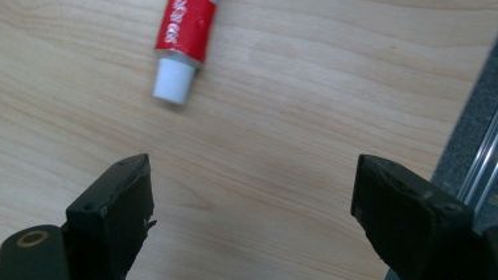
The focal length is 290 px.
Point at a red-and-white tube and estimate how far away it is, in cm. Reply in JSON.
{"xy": [181, 41], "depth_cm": 11.0}
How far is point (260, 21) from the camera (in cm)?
12.9
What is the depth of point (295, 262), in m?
0.147
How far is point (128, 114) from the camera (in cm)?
13.2
